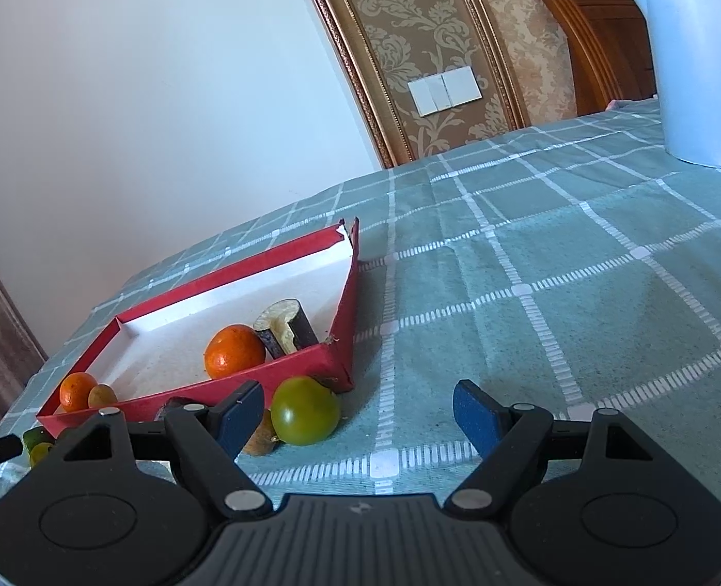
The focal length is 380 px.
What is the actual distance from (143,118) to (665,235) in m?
1.047

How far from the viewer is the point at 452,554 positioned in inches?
1.72

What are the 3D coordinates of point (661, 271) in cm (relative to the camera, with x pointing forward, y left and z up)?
(18.4, -18.4, 1.3)

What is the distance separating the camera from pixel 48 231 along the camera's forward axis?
839 mm

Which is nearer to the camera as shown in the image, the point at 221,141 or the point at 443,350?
the point at 443,350

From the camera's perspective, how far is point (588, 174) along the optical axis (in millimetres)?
343

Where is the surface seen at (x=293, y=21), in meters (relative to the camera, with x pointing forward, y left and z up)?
(0.774, 0.165, 0.669)

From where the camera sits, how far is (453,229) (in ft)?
1.128

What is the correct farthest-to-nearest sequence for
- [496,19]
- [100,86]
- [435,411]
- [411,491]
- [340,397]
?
[496,19] > [100,86] > [340,397] > [435,411] > [411,491]

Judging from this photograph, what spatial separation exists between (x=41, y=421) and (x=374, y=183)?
56.5 cm

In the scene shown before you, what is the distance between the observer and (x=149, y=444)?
0.260 ft

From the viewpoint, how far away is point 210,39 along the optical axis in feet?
2.473

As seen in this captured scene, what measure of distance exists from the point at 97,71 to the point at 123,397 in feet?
3.057

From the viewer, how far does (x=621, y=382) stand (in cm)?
14.1

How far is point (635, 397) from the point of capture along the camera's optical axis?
0.430 ft

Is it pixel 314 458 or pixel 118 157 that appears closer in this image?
pixel 314 458

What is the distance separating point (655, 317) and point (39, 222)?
1.293 m

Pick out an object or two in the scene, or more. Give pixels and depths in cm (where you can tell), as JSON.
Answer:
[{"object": "green tomato", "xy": [305, 410], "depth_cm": 17.2}, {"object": "white kettle", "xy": [699, 59]}, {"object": "checked green tablecloth", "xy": [570, 271], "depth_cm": 22.5}, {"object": "brown fruit", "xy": [260, 438]}]
